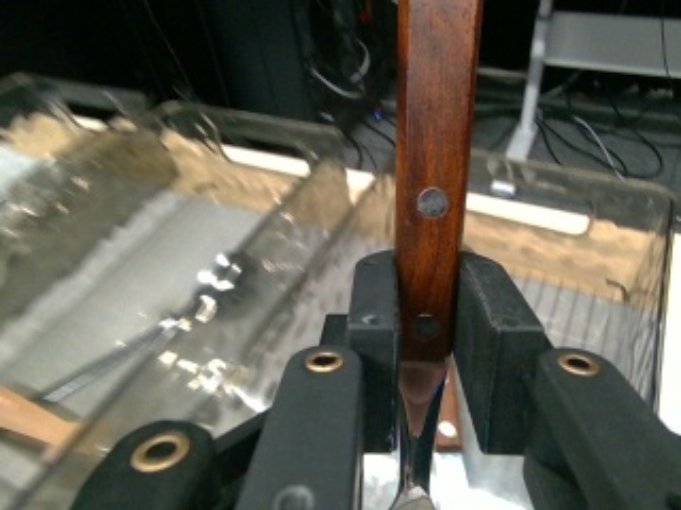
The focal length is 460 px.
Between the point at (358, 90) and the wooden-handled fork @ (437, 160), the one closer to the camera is the wooden-handled fork @ (437, 160).
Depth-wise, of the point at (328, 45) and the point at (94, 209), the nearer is the point at (94, 209).
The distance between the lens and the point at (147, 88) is 144.3 cm.
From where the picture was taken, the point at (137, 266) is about 34.9 cm away.
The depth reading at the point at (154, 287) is 33.1 cm.
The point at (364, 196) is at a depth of 26.0 cm.
